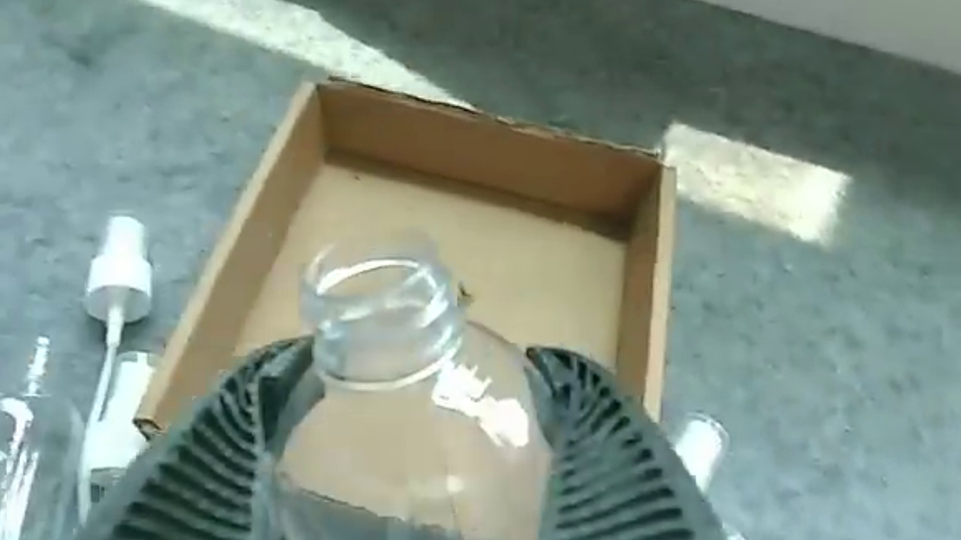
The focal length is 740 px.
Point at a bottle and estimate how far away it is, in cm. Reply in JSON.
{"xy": [410, 476], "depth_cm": 9.6}
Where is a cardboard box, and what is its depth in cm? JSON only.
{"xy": [550, 222], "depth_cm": 32.3}
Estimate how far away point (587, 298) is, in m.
0.303
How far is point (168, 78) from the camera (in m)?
0.359
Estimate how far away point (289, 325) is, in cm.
28.5
